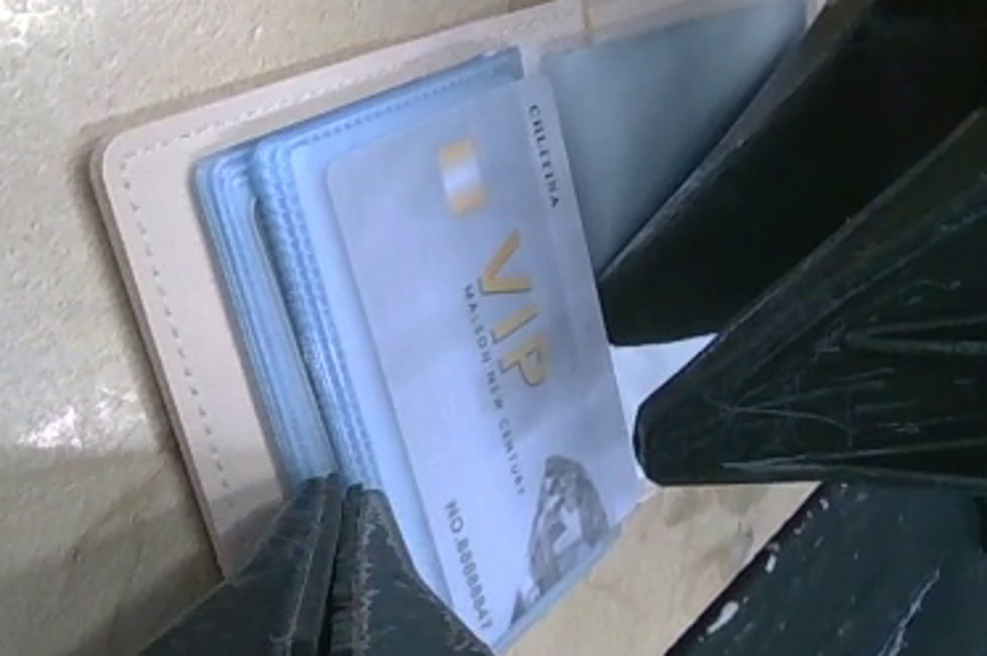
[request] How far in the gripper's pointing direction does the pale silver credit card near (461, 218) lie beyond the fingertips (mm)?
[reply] ~40 mm.
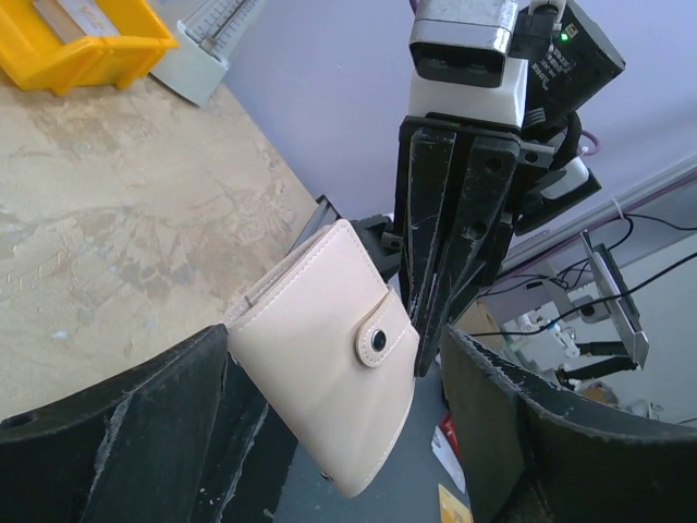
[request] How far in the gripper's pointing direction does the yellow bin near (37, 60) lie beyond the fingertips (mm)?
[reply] ~269 mm.
